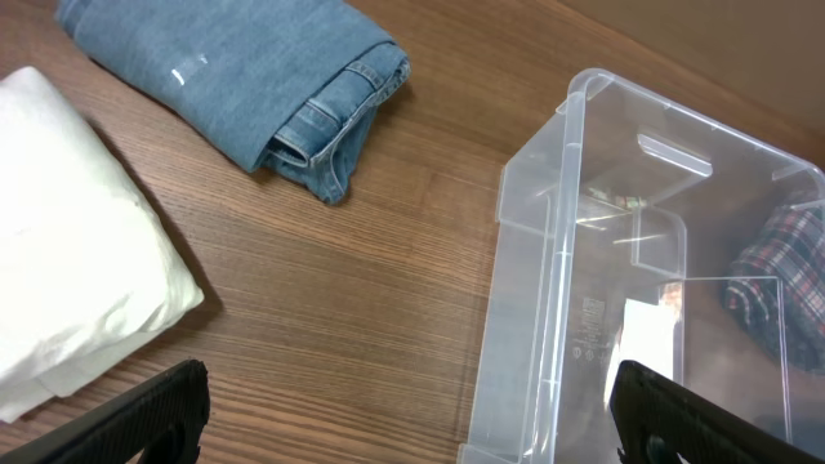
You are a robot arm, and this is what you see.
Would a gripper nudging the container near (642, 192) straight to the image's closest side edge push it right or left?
Right.
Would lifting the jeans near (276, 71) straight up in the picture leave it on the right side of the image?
No.
